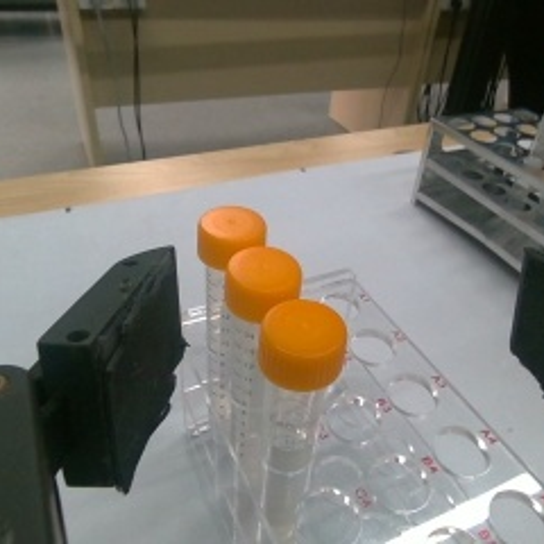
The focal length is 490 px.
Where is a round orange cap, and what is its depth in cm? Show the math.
Location: (266, 277)
Edges: (225, 285), (300, 285)
Size in the image = 300 − 225 = 75 px
Real size ≈ 2.0 cm
Depth = focal length × real size / size in the image = 490 × 2.0 / 75 = 13.1 cm
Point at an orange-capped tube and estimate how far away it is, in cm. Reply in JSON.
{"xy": [302, 329], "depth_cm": 11.5}
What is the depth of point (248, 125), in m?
2.262
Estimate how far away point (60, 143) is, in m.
2.000
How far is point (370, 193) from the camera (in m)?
0.422
